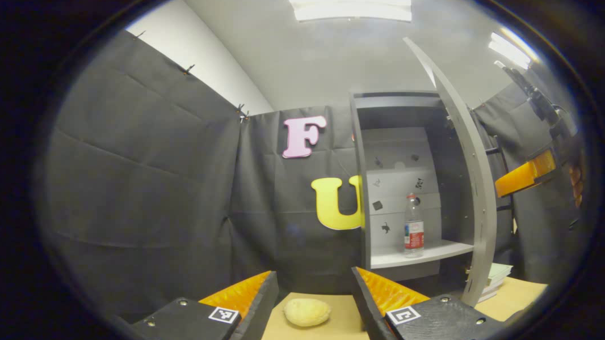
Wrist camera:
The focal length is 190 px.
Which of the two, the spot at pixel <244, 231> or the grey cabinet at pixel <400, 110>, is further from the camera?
That's the spot at pixel <244, 231>.
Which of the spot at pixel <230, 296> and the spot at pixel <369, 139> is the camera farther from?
The spot at pixel <369, 139> is the more distant one.
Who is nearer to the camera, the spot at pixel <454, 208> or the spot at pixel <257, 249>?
The spot at pixel <454, 208>, by the look of it.
